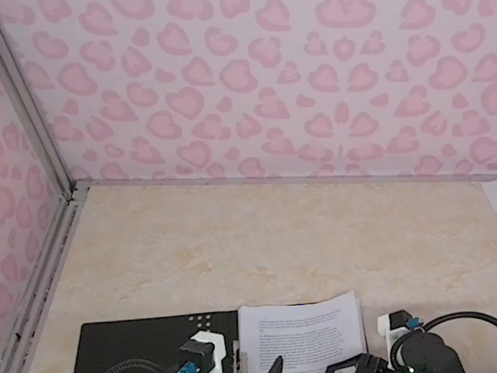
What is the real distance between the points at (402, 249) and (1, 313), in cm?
75.1
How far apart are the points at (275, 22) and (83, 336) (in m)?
0.634
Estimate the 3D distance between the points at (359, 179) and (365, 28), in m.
0.343
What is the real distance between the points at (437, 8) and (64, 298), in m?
0.838
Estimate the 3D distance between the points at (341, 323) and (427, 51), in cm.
51.1
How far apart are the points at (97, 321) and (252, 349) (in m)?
0.286
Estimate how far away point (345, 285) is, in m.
1.068
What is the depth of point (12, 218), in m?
1.088
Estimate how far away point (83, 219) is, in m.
1.190
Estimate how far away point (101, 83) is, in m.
1.082
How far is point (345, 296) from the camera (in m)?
1.017
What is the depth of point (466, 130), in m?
1.185
